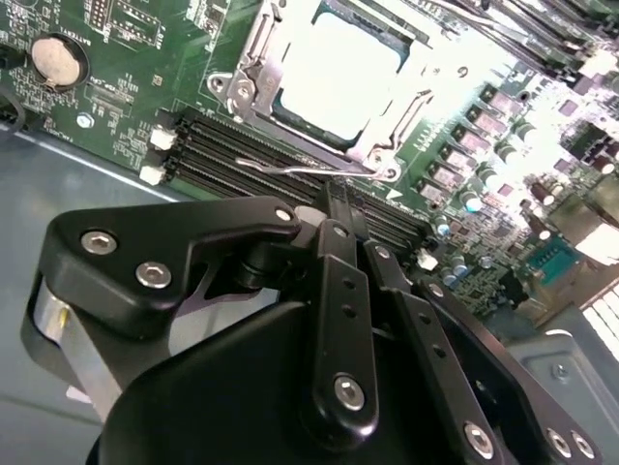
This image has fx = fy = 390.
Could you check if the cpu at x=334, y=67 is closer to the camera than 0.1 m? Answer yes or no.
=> No.
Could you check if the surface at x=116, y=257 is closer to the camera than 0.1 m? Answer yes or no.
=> Yes.
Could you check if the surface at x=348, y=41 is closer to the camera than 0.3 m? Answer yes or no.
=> Yes.
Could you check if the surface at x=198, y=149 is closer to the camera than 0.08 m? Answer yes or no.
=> No.
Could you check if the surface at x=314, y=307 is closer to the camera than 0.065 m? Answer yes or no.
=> No.
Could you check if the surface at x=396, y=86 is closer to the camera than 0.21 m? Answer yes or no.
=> Yes.
